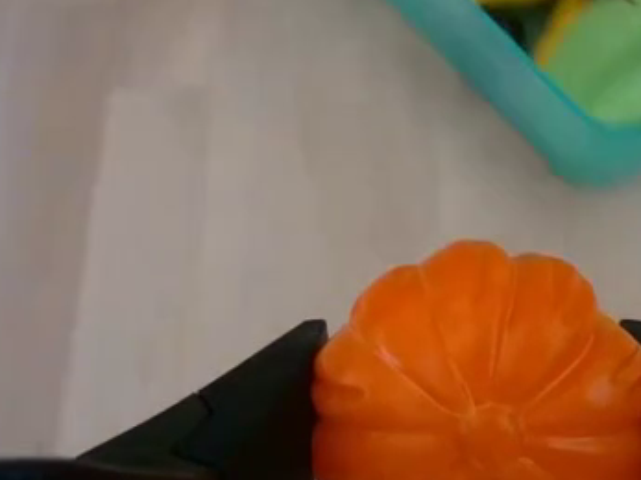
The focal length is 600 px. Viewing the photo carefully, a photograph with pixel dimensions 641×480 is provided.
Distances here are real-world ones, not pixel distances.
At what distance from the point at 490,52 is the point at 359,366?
12.4cm

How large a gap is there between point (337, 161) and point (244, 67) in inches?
2.37

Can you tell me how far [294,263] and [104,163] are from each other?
3.71 inches

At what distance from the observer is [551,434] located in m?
0.070

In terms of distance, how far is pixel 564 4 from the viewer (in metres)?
0.199

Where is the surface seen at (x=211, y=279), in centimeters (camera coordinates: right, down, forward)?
(-4.0, 1.5, 23.4)

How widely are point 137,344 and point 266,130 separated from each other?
0.311 feet

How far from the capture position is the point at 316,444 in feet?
0.272

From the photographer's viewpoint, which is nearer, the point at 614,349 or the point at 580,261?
the point at 614,349

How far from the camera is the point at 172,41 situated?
269 mm

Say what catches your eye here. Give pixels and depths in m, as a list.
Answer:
- orange pumpkin (483, 407): 0.073 m

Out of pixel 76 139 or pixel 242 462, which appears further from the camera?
pixel 76 139

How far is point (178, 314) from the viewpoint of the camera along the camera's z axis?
23.4 cm

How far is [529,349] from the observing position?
7.2 cm

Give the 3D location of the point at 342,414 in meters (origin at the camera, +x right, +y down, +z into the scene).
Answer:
(0.003, 0.023, 0.079)

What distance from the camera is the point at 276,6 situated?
0.259m

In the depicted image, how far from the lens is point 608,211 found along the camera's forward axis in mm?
197

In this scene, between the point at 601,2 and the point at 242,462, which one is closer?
the point at 242,462
